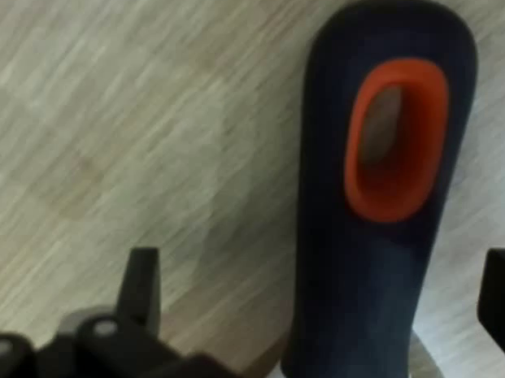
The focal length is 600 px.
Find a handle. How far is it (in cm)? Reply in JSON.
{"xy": [394, 41], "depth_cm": 12.3}
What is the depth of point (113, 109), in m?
0.15
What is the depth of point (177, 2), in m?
0.14
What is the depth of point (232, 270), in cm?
18.0
